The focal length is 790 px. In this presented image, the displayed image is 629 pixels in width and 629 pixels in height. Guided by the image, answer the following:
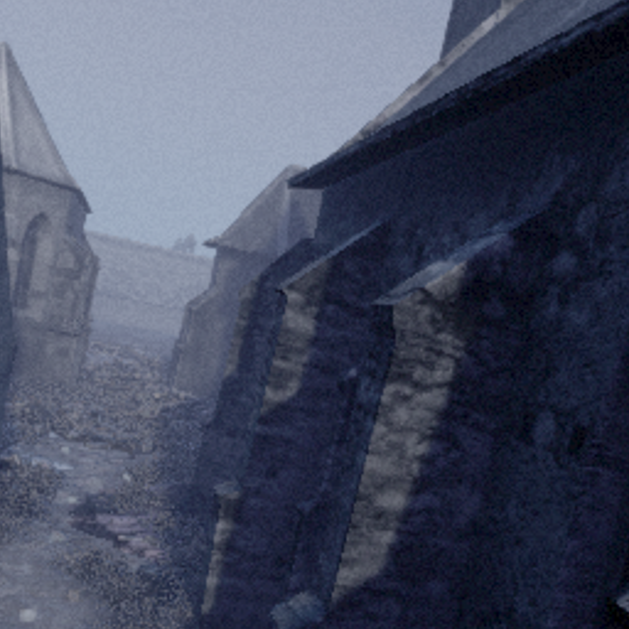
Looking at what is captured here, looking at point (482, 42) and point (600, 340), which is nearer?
point (600, 340)

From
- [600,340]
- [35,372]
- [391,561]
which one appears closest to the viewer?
[600,340]

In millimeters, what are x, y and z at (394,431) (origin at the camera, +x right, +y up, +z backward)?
(675, -978, -6321)

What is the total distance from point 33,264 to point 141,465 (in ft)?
44.0

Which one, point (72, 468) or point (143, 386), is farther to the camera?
point (143, 386)

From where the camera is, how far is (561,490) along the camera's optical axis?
5348 mm

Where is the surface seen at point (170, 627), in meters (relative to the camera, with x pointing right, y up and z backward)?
(-1.90, -4.27, -10.49)

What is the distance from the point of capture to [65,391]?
2991cm

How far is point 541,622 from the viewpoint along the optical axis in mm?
5201

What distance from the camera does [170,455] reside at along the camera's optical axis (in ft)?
69.9

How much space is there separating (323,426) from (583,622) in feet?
18.8

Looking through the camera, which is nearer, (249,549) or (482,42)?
(249,549)

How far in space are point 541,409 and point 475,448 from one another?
834 millimetres

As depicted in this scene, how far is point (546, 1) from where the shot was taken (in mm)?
11514

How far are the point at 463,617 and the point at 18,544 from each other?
9406mm

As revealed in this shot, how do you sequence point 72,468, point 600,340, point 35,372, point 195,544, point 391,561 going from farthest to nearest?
1. point 35,372
2. point 72,468
3. point 195,544
4. point 391,561
5. point 600,340

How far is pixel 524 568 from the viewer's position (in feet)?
18.3

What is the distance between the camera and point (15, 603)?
10892 mm

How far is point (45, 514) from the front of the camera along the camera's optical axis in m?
14.7

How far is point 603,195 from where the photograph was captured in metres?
5.72

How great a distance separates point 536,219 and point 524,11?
7812 millimetres

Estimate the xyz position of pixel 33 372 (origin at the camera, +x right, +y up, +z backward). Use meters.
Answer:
(-10.41, -2.39, -30.97)

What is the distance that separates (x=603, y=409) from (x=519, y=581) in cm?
150
